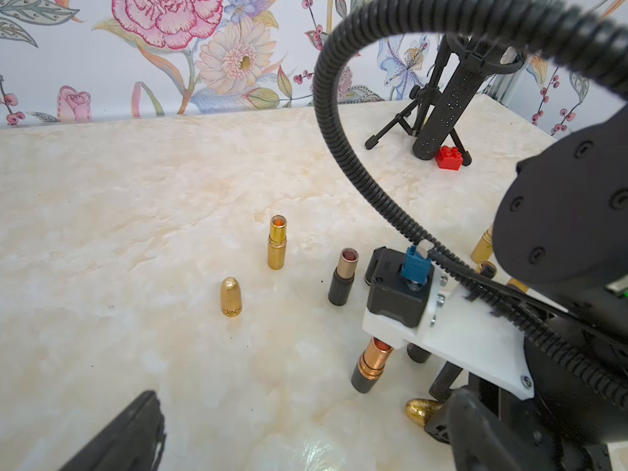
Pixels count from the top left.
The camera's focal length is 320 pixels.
### After a 40 cm push forward along its pointing axis, is the end effector still shy of the open gold lipstick near (x=277, y=243)? Return a boolean.
False

### Sideways move to line up with the open gold lipstick near (x=277, y=243), please. Give it in cm. Use a full sentence.
Relative to the jaws, the side-to-side position of the open gold lipstick near (x=277, y=243) is 2.8 cm left.

### Am I, at my fingertips, closer than 30 cm to the loose gold cap near (x=231, y=297)? Return a boolean.
True

